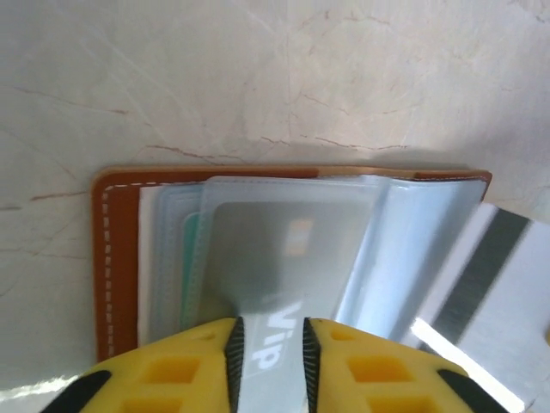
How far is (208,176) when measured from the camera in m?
0.08

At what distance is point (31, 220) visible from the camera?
6.5cm

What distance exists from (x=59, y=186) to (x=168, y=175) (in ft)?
0.07

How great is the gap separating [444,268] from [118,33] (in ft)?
0.49

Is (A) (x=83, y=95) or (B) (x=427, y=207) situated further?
(B) (x=427, y=207)

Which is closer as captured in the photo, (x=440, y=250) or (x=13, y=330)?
(x=13, y=330)

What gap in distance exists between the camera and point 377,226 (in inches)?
4.38

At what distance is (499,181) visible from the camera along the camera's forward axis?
172 millimetres

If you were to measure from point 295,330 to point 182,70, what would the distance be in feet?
0.27

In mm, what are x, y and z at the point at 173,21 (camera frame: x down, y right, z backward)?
(-36, -19, -65)

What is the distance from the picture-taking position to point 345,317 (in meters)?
0.12

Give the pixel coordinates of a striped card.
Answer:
(481, 289)

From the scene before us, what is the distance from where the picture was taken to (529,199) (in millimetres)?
205

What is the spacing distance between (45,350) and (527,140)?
8.52 inches

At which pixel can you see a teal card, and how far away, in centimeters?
[191, 249], 8.0 centimeters

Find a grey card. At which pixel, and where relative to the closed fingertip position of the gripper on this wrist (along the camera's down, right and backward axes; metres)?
(287, 259), offset (-0.021, 0.004, -0.003)

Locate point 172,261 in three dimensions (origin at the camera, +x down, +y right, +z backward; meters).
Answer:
(0.013, -0.024, -0.082)

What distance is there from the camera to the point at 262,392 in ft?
0.37

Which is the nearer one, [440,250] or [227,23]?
[227,23]

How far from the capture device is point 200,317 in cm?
8.8
